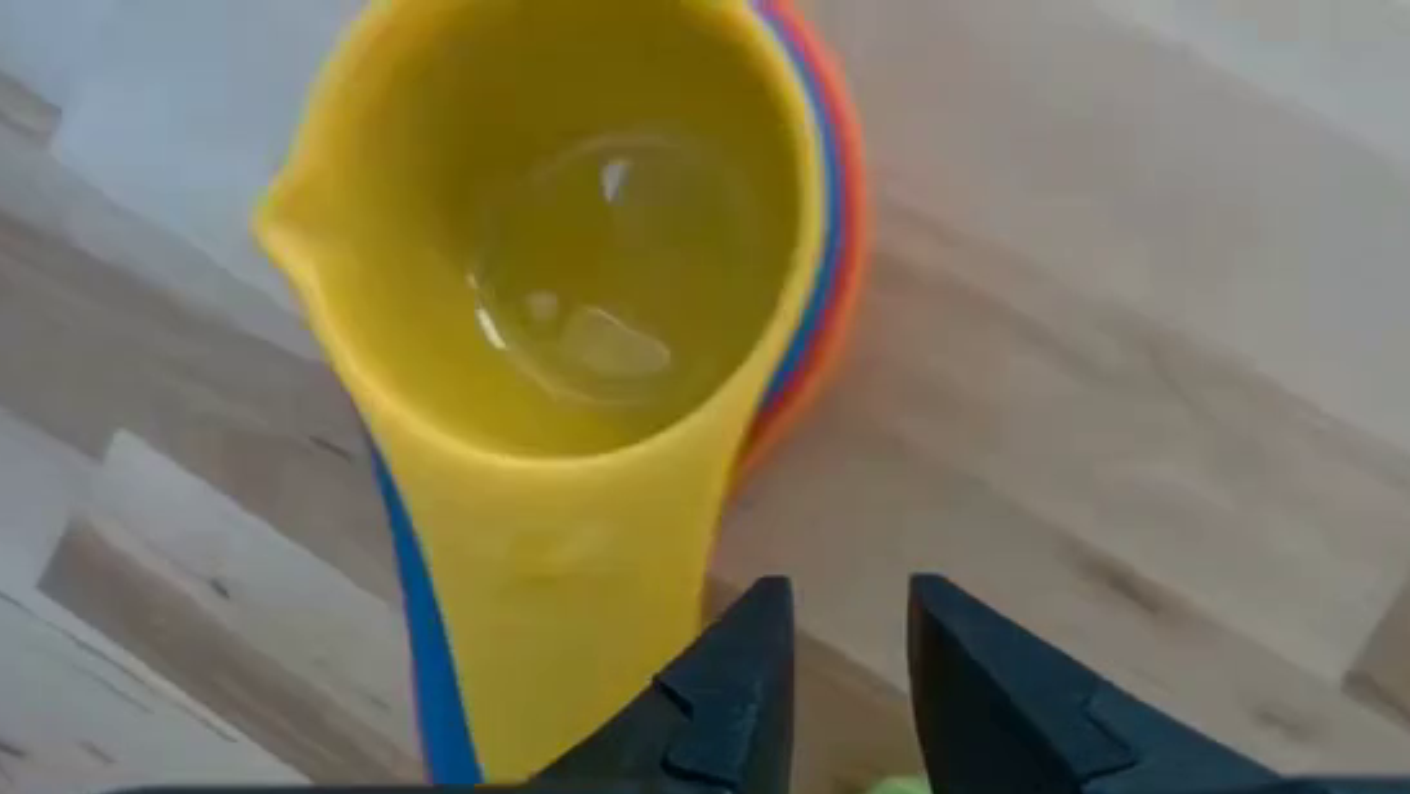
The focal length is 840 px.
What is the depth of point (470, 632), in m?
0.115
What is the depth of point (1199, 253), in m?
0.158
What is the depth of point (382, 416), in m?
0.113
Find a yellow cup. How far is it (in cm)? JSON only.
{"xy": [542, 220], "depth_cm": 15.7}
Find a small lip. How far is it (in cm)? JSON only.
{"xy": [284, 202], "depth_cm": 11.4}
